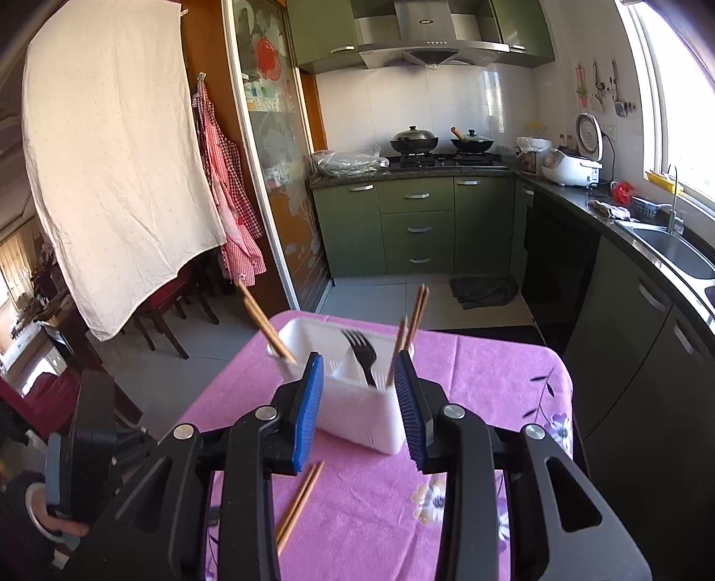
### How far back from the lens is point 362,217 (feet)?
5.6 ft

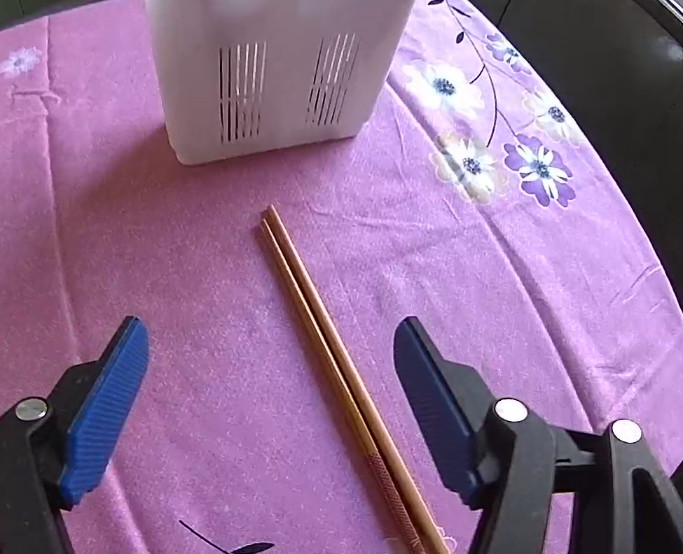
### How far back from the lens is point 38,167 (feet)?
0.8 ft

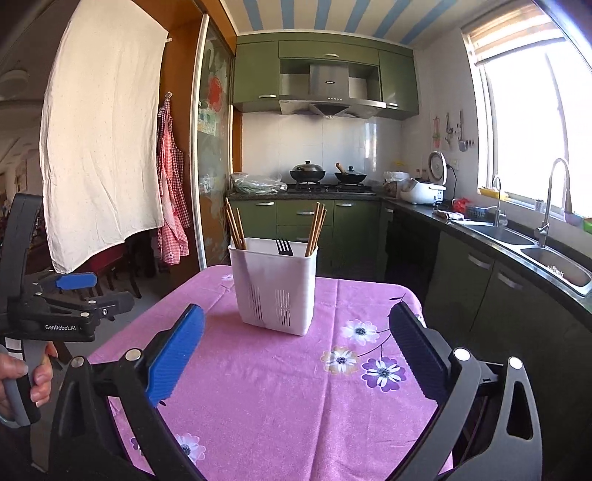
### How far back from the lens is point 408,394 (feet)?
0.8 ft

